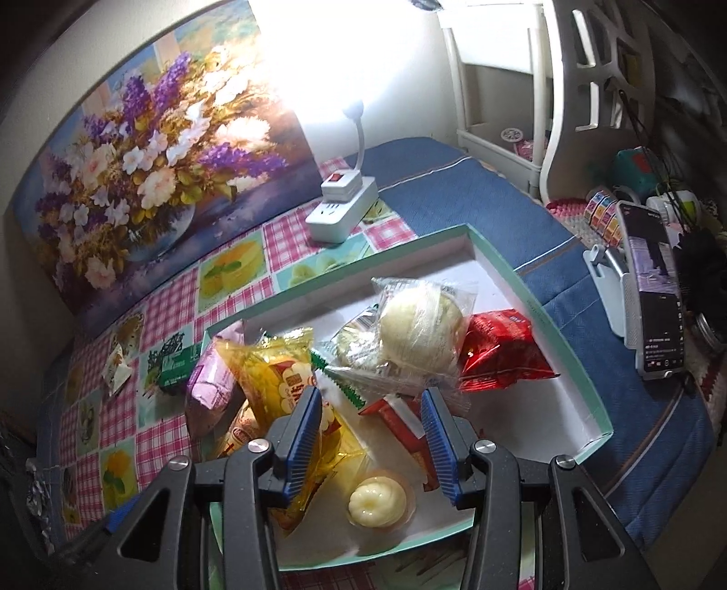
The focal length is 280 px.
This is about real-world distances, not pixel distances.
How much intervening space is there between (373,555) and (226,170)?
1.552 ft

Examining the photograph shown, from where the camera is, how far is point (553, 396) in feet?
0.577

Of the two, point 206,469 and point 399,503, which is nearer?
point 206,469

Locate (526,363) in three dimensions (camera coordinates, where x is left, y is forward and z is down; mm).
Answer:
(-102, 158, 28)

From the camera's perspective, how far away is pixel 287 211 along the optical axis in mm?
403

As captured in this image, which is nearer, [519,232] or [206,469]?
[206,469]

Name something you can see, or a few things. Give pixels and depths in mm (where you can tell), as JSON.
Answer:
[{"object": "shallow mint-rimmed white box", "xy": [524, 419], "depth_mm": 174}, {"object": "white shelf", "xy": [500, 90]}, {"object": "stand", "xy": [609, 293]}, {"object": "flower painting", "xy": [150, 167], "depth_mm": 281}, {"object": "jelly cup", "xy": [377, 501], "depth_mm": 138}, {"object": "yellow packet", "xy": [276, 381], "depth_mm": 151}]

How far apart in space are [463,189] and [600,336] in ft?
0.854

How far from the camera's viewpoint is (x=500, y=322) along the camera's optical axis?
0.586ft

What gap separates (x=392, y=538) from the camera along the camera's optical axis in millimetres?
148

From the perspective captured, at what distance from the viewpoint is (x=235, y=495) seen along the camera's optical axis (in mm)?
55

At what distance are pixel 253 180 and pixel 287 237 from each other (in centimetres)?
11.5

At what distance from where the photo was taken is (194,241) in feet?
1.234

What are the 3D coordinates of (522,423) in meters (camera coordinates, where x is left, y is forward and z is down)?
(-0.113, 0.172, 0.076)

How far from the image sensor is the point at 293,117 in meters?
0.318

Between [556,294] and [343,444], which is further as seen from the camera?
[556,294]

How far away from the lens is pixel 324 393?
222 millimetres

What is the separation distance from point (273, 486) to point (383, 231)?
298 millimetres
